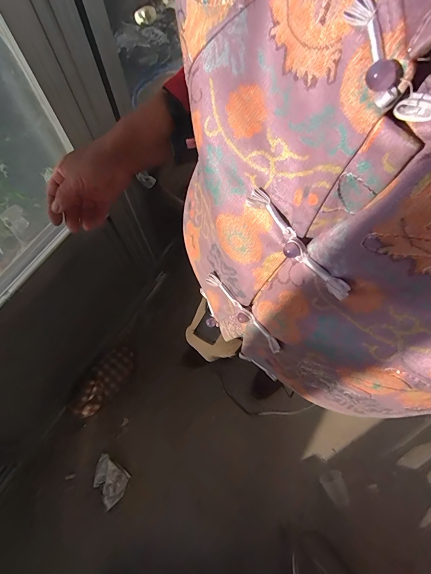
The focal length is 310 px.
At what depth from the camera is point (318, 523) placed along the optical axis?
1.031 metres

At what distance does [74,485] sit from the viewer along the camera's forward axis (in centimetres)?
110.1

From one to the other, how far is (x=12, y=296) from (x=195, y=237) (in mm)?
614

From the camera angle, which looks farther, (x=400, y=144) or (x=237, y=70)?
(x=237, y=70)

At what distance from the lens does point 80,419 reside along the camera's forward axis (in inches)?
47.30

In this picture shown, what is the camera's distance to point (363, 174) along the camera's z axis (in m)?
0.141

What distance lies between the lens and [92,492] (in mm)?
1090

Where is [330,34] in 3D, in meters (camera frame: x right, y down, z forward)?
(0.050, -0.111, 0.138)

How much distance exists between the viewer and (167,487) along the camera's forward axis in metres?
1.067

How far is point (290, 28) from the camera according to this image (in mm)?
151

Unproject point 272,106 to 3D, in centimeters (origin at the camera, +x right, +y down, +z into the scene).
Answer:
(3.2, -10.0, 17.4)

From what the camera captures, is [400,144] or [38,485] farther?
[38,485]

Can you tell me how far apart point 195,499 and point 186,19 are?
121.9 cm

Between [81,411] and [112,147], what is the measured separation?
1040 millimetres

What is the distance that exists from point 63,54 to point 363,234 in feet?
2.092

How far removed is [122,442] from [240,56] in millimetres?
1257

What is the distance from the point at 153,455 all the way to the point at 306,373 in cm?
106.8

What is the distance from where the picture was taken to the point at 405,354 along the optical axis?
0.572 ft

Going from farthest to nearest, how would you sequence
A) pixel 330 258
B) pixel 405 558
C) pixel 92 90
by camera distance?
pixel 405 558 > pixel 92 90 > pixel 330 258

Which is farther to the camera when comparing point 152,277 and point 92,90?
point 152,277

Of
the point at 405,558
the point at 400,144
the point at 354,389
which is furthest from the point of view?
the point at 405,558

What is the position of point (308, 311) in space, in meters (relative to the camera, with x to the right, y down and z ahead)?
(0.061, 0.016, 0.205)

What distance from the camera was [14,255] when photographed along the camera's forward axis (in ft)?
7.504
